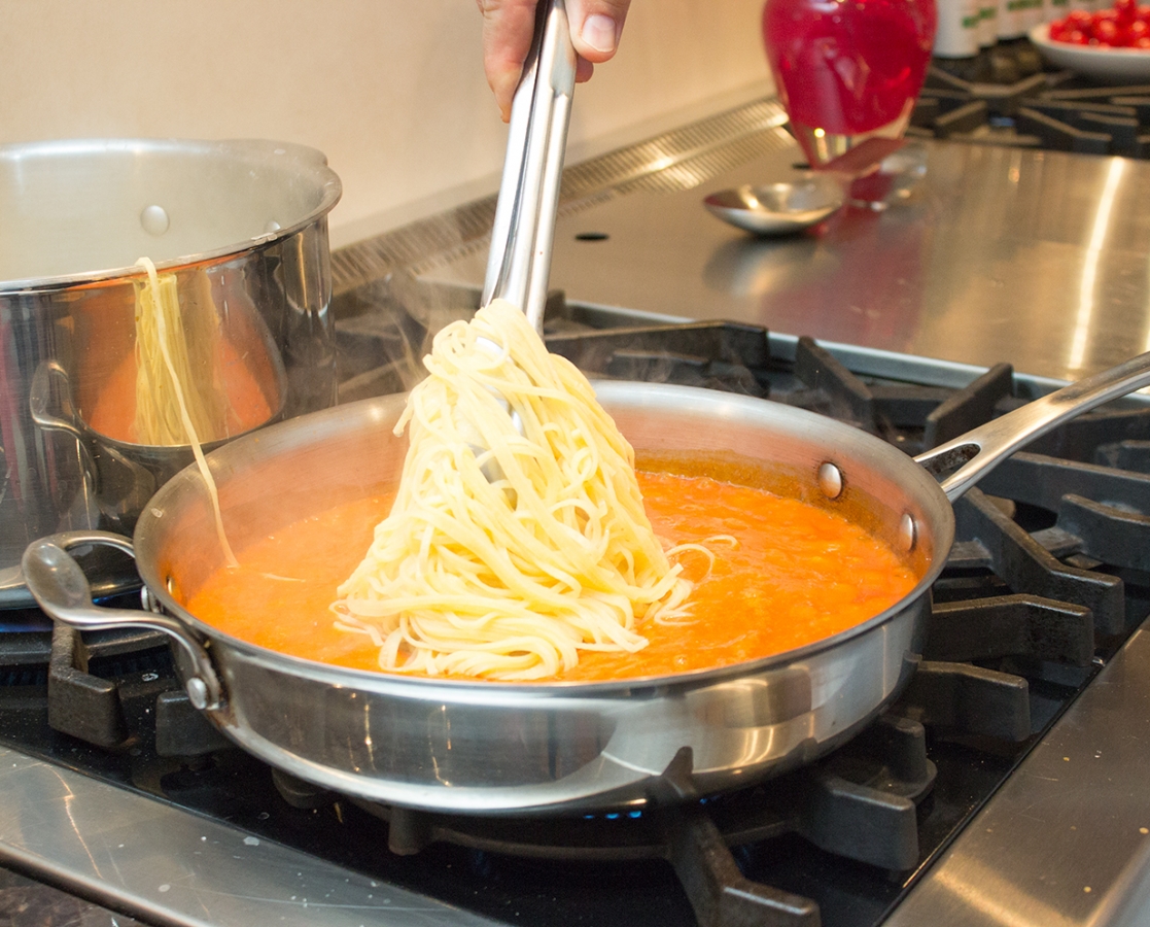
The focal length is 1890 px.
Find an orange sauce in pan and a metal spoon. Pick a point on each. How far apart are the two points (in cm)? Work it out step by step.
Orange sauce in pan: pixel (727, 621), depth ~ 73.7 cm
Metal spoon: pixel (778, 204), depth ~ 129.3 cm
Gap in the image plane ~ 25.2 cm
Depth gap = 129.3 - 73.7 = 55.6 cm
Straight-line distance = sqrt(gap in the image plane**2 + depth gap**2) = sqrt(25.2**2 + 55.6**2) = 61.0 cm
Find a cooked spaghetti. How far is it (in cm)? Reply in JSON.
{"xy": [509, 521], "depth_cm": 75.7}
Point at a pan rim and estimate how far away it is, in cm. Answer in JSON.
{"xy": [542, 686], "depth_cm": 57.6}
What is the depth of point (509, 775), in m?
0.595
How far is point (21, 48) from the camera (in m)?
0.937
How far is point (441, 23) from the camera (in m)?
1.241
